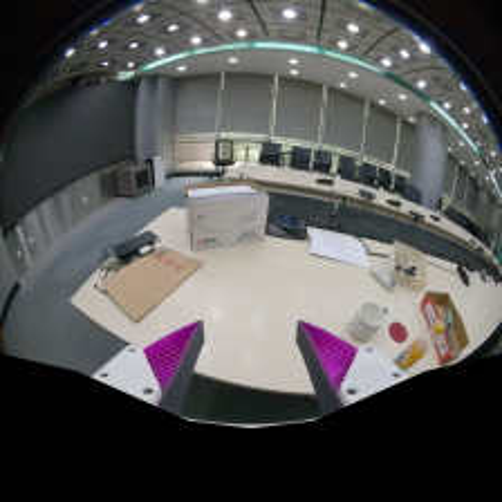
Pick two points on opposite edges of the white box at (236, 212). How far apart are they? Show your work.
Real span ~ 32.2 cm
Opposite edges: (186, 218), (267, 210)
Span in the image = sqrt((267 - 186)**2 + (218 - 210)**2) = 81 px
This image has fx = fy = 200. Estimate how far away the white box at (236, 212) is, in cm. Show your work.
Depth = focal length * real span / span in the image = 200 * 32.2 / 81 = 79.5 cm
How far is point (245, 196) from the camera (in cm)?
72.8
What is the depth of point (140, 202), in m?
3.25
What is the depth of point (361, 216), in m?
2.52
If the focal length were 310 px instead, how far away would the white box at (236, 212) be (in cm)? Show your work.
Depth = focal length * real span / span in the image = 310 * 32.2 / 81 = 123.2 cm
